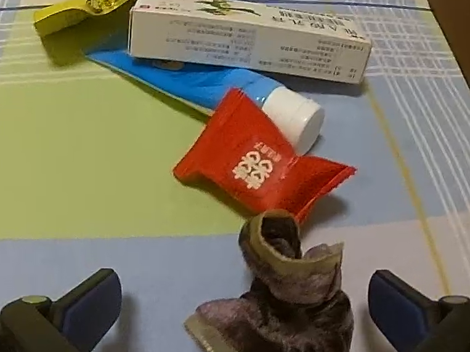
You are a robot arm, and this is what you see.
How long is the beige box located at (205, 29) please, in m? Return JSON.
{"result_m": 0.126}
